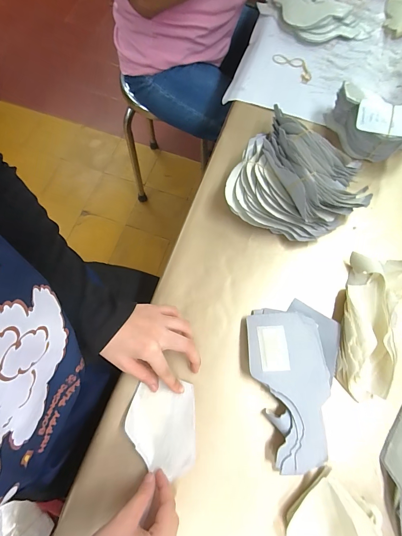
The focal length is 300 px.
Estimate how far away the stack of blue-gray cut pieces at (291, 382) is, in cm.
37.6
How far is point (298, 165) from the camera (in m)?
0.380
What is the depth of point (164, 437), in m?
0.357
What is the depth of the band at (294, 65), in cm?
53.8
